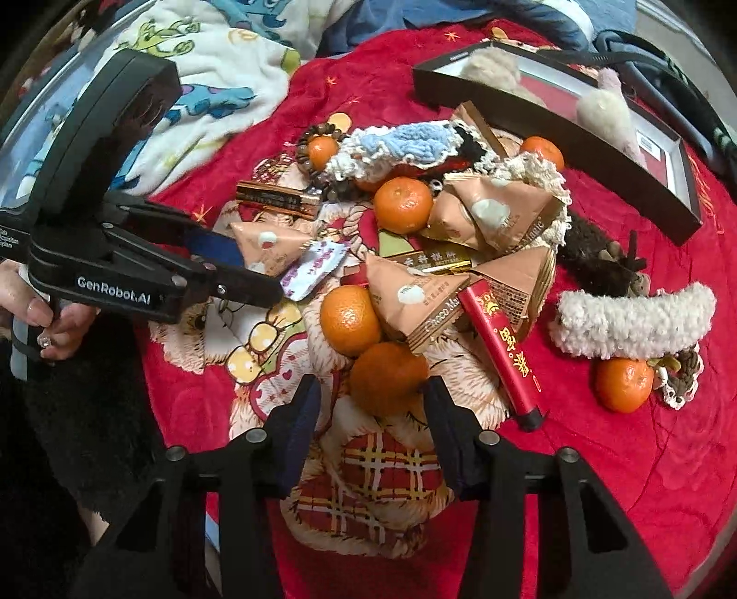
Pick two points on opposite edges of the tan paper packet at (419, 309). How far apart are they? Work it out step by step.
True size ≈ 3.5 cm
Endpoints: (372, 299), (457, 317)
Apparent size = √((457 − 372)² + (317 − 299)²) = 87 px
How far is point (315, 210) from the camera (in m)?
0.18
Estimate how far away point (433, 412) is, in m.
0.10
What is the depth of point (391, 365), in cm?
11.1
